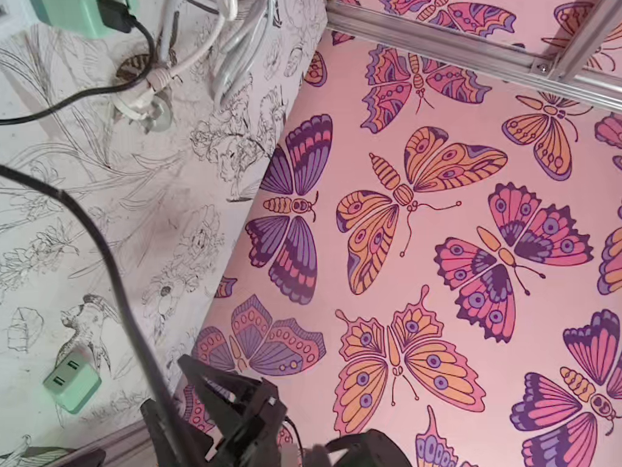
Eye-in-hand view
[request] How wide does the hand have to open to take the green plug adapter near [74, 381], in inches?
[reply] My estimate is 1.8 inches.
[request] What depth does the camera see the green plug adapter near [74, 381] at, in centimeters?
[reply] About 40.7 centimeters from the camera.
